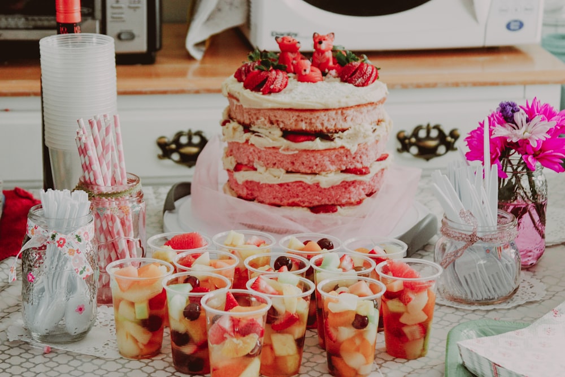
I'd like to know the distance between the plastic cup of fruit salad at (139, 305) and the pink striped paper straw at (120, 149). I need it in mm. approx 224 millimeters
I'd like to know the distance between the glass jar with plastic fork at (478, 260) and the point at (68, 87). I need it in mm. approx 535 millimeters
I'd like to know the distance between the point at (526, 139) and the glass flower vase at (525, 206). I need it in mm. approx 87 millimeters
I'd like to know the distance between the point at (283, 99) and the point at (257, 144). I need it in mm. approx 72 millimeters
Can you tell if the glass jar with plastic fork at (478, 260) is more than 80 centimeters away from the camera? Yes.
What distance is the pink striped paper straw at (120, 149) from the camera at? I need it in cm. Close to 139.2 centimeters.
